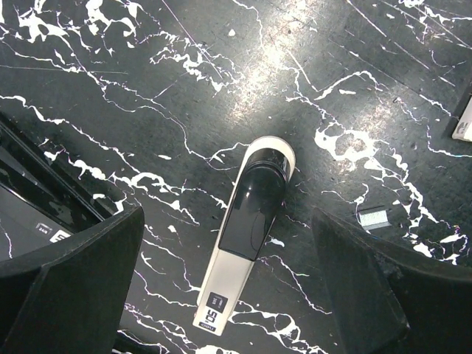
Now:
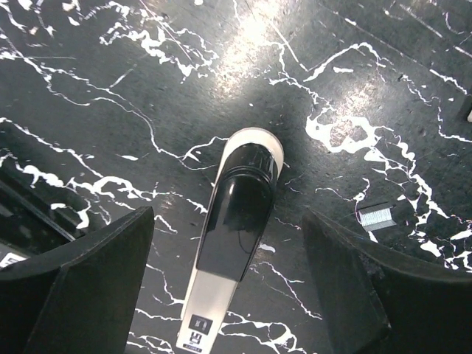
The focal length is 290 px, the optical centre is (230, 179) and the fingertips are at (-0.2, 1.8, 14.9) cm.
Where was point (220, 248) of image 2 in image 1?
[240, 229]
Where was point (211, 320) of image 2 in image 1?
[226, 298]
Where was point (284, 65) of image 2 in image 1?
[298, 86]
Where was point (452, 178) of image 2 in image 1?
[440, 187]
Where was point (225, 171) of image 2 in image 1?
[248, 165]
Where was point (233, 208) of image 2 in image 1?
[253, 194]
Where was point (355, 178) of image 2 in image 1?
[356, 183]
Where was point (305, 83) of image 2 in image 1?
[315, 101]
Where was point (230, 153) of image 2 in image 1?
[250, 154]
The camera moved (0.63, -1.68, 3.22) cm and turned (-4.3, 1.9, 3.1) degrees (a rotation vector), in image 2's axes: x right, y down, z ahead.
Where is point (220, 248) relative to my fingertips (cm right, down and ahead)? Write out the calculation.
Match in image 1: (240, 229)
Lens distortion: small
Corrected for the turn = (240, 229) rotated by (4.3, -1.9, -3.1) degrees = (232, 206)
Disparity in y = 206 − 248 = -42 px
Pixels from centre = 206 − 179 = 27 px
Depth = (focal length × move down − pixels from centre × move ahead) ÷ disparity = (290 × (-1.68) − 27 × 3.22) ÷ (-42) = (-487.2 − 86.94) ÷ (-42) = -574.14 ÷ (-42) = 13.7 cm
Right of the camera = (x − centre x) × depth ÷ focal length = (220 − 230) × 13.7 ÷ 290 = -0.5 cm
Down from the camera = (y − centre y) × depth ÷ focal length = (248 − 179) × 13.7 ÷ 290 = 3.3 cm
From the fingertips = (right, down, depth) − fingertips = (-0.5, 3.3, 13.7) − (-0.2, 1.8, 14.9) = (-0.3, 1.5, -1.2) cm
Between the fingers? yes
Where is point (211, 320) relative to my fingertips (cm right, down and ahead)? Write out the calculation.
Match in image 1: (226, 298)
Lens distortion: small
Corrected for the turn = (226, 298) rotated by (4.3, -1.9, -3.1) degrees = (222, 274)
Disparity in y = 274 − 320 = -46 px
Pixels from centre = 274 − 179 = 95 px
Depth = (focal length × move down − pixels from centre × move ahead) ÷ disparity = (290 × (-1.68) − 95 × 3.22) ÷ (-46) = (-487.2 − 305.9) ÷ (-46) = -793.1 ÷ (-46) = 17.2 cm
Right of the camera = (x − centre x) × depth ÷ focal length = (211 − 230) × 17.2 ÷ 290 = -1.1 cm
Down from the camera = (y − centre y) × depth ÷ focal length = (320 − 179) × 17.2 ÷ 290 = 8.4 cm
From the fingertips = (right, down, depth) − fingertips = (-1.1, 8.4, 17.2) − (-0.2, 1.8, 14.9) = (-0.9, 6.6, 2.3) cm
Between the fingers? no
